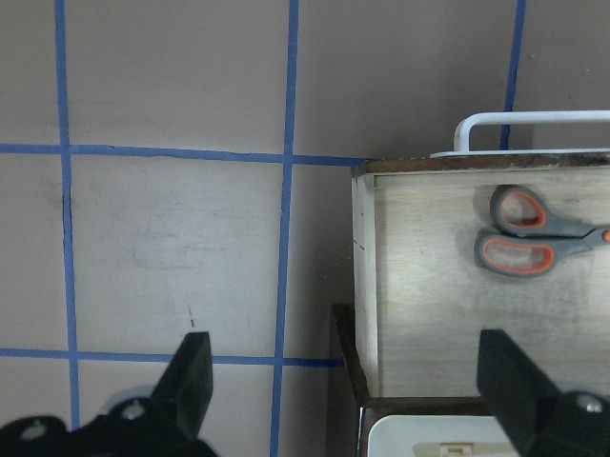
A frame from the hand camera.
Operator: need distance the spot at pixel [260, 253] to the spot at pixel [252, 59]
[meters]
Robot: Approx. 0.210 meters.
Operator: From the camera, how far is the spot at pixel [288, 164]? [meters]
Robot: Approx. 0.488 meters.
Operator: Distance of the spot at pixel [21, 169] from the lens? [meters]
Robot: Approx. 0.478 meters.
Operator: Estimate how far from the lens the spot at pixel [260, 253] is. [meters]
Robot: Approx. 0.503 meters.
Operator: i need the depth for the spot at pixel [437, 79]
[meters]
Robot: Approx. 0.479 meters.
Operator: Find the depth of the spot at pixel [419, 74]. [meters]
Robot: Approx. 0.478 meters.
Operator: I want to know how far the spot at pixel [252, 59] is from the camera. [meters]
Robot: Approx. 0.469 meters.
